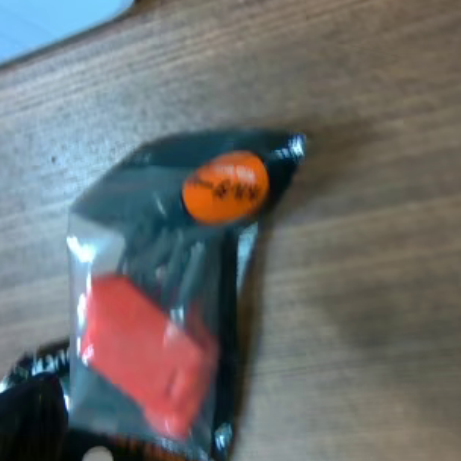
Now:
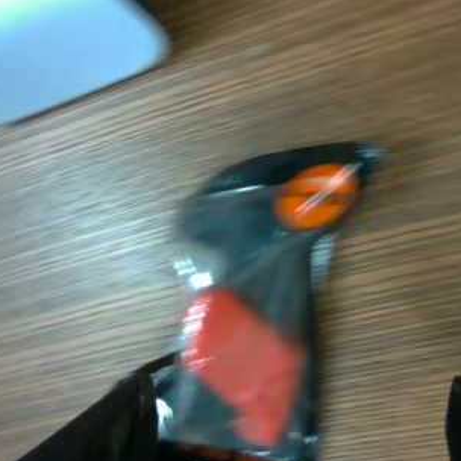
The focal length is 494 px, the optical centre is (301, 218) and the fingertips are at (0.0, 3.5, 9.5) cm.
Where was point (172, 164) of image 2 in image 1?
[148, 127]
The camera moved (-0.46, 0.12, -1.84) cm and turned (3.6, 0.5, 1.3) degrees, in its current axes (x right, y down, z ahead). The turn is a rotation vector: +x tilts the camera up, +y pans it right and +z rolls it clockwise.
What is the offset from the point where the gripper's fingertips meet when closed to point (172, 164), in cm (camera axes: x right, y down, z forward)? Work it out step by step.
Match in image 1: (148, 127)
Lens distortion: small
Corrected for the turn = (148, 127) rotated by (-3.6, -0.5, -1.3) degrees = (143, 162)
Disparity in x = 143 - 172 = -29 px
Pixels from centre = 143 - 301 = -158 px
Depth = (focal length * move right - pixels from centre * move ahead) / disparity = (494 * (-0.46) - (-158) * (-1.84)) / (-29) = (-227.24 - 290.72) / (-29) = -517.96 / (-29) = 17.9 cm
Right of the camera = (x - centre x) * depth / focal length = (172 - 301) * 17.9 / 494 = -4.7 cm
Down from the camera = (y - centre y) * depth / focal length = (164 - 218) * 17.9 / 494 = -2.0 cm
From the fingertips = (right, down, depth) - fingertips = (-4.7, -2.0, 17.9) - (0.0, 3.5, 9.5) = (-4.7, -5.5, 8.4) cm
Would the fingertips close on that exact spot? no
